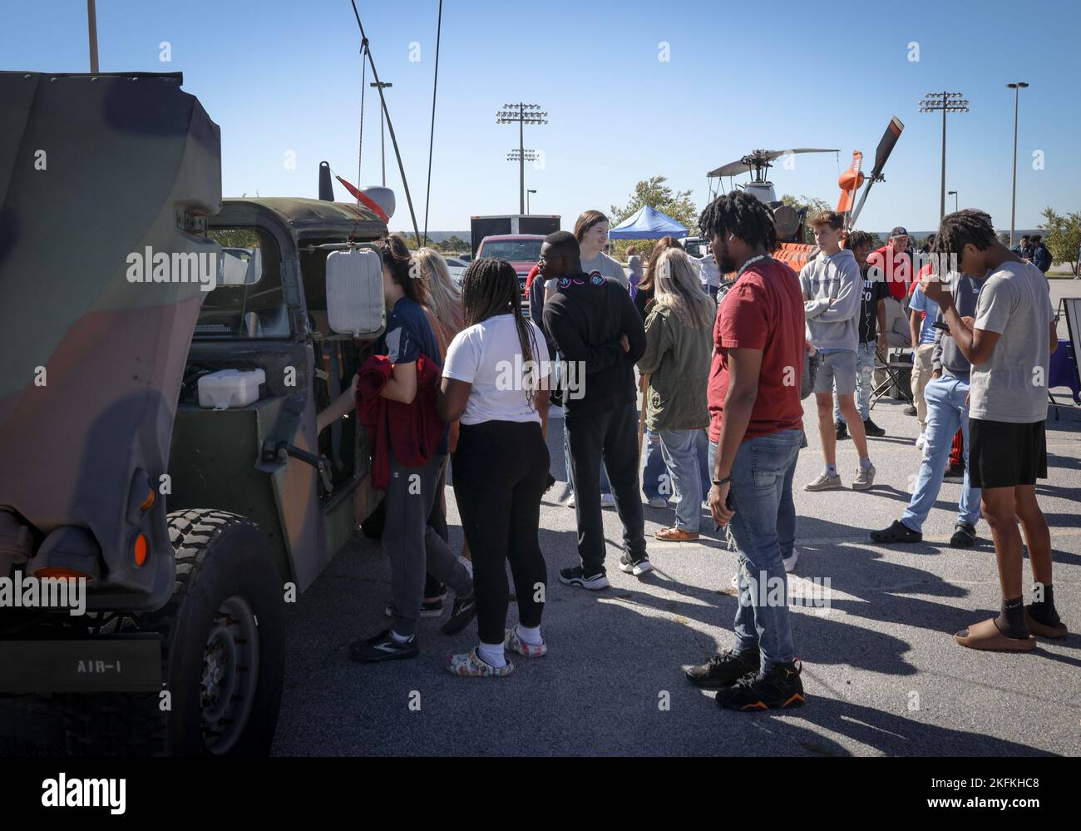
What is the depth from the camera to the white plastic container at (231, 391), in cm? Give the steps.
Edges: (197, 383), (265, 382)
Real size across the line of sight ~ 26.0 cm
Size in the image = sqrt((265 - 197)**2 + (383 - 382)**2) = 68 px
Focal length ~ 860 px
Depth = focal length * real size / size in the image = 860 * 26.0 / 68 = 328.8 cm
